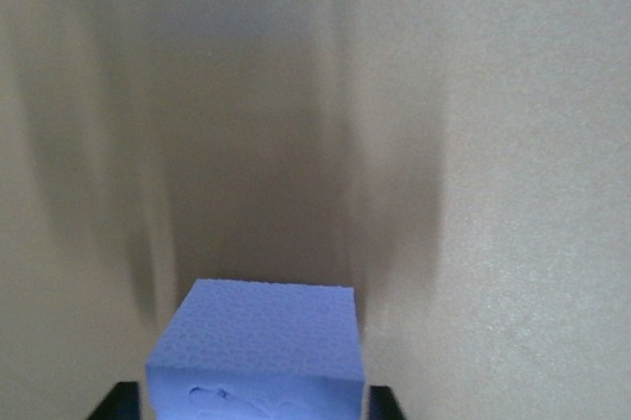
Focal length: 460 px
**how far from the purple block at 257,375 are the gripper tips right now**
Around 5.4 cm to the purple block at 257,375.

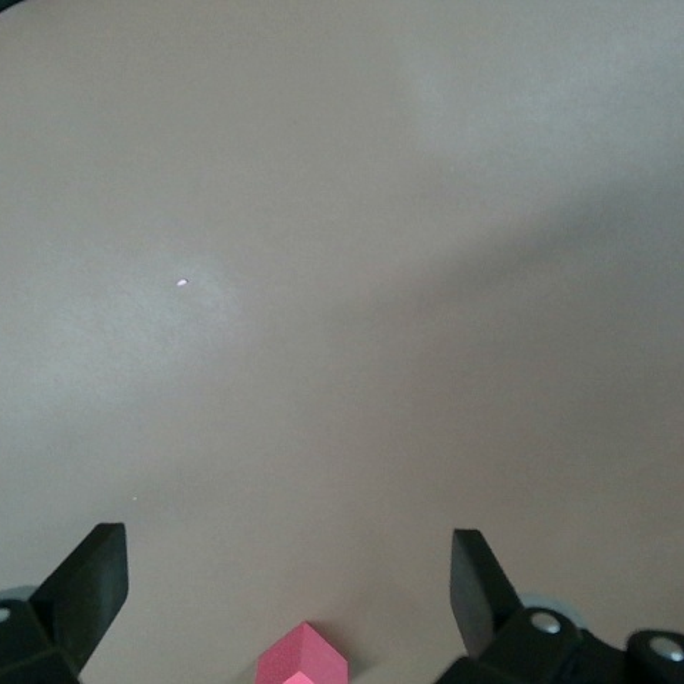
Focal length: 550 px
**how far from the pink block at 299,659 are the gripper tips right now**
Around 36.6 cm to the pink block at 299,659.

